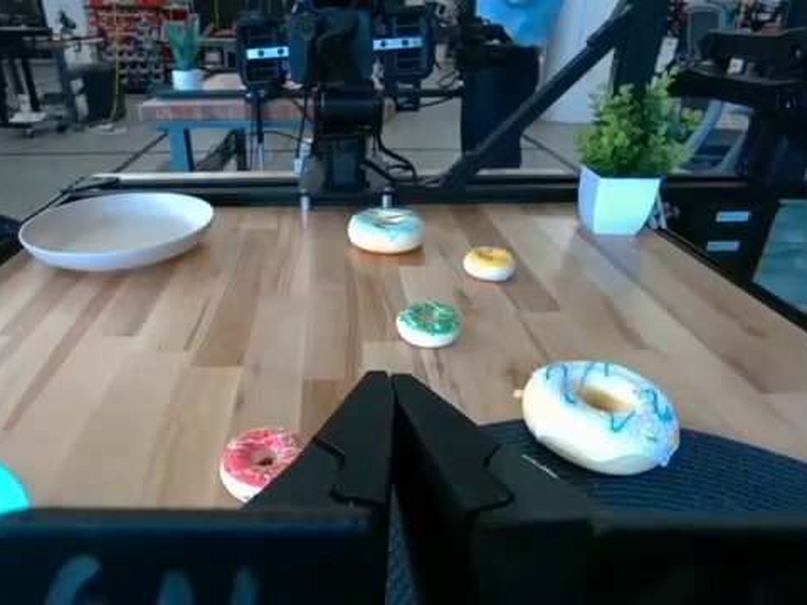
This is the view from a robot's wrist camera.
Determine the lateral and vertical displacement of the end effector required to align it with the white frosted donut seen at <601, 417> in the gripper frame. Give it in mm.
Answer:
125mm right and 99mm down in the gripper's frame.
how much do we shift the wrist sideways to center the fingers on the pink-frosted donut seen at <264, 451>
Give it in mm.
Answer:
About 56mm left, I think.
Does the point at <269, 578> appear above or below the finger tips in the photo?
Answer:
In the photo, the point at <269, 578> is below the finger tips.
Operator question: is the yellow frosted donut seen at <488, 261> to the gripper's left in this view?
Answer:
No.
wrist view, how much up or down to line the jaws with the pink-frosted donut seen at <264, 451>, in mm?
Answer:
Just 119mm down.
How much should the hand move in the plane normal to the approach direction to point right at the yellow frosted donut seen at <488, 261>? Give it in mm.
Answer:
The alignment correction needed for the yellow frosted donut seen at <488, 261> in gripper coordinates is 122mm right and 81mm down.
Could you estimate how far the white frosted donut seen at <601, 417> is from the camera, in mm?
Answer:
The white frosted donut seen at <601, 417> sits about 291mm away.
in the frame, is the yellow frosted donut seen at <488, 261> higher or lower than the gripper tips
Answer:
The yellow frosted donut seen at <488, 261> is higher in the frame.
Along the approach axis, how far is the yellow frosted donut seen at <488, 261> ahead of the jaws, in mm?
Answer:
About 408mm along the axis.
